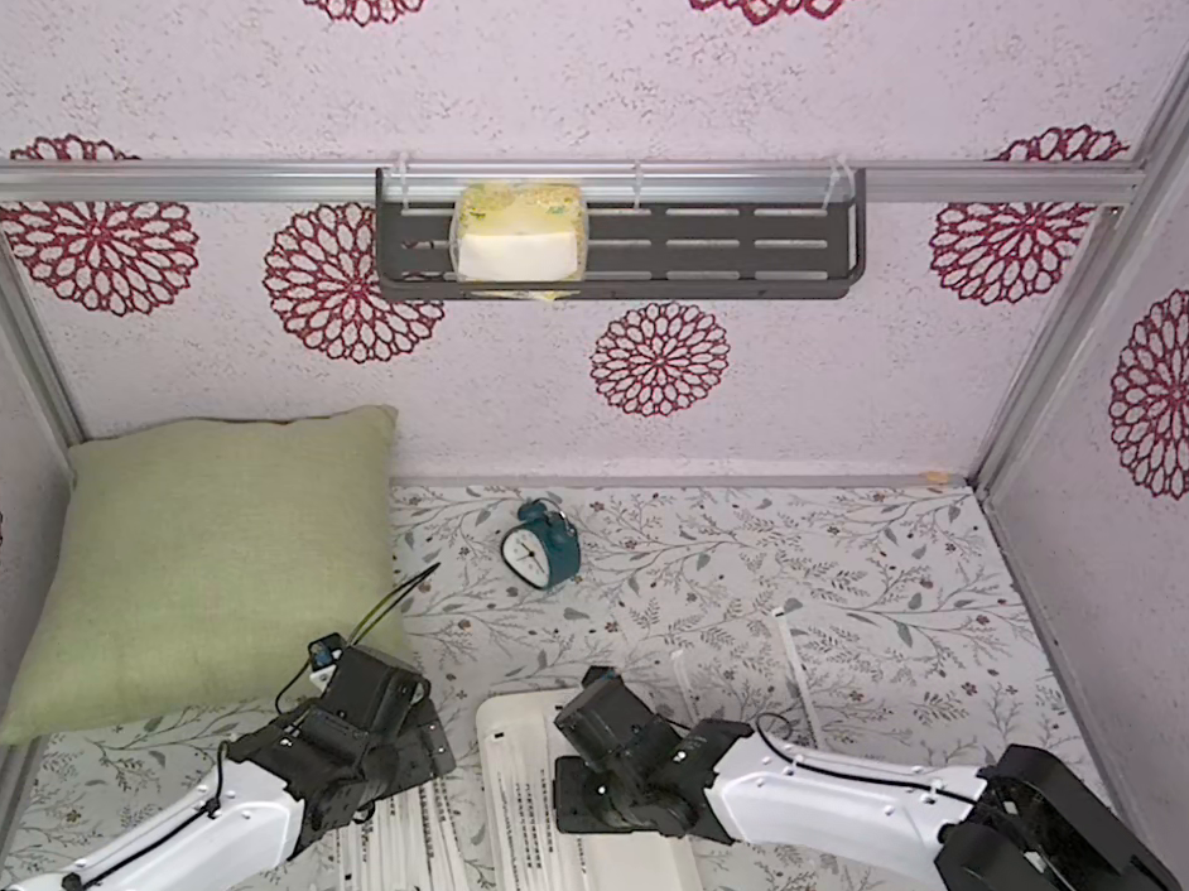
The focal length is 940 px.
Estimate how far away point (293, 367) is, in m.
1.15
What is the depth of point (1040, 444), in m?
1.19
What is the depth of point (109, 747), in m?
0.99
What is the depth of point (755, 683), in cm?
105.4
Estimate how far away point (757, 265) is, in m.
0.95
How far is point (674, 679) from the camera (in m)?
1.05
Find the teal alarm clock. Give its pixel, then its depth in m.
(543, 544), 1.081 m
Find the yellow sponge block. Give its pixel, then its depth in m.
(521, 235), 0.922 m
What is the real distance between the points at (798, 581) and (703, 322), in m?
0.33
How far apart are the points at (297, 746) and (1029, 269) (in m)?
0.97
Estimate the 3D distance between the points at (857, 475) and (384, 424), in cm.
64.2
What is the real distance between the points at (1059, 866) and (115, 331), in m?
1.05
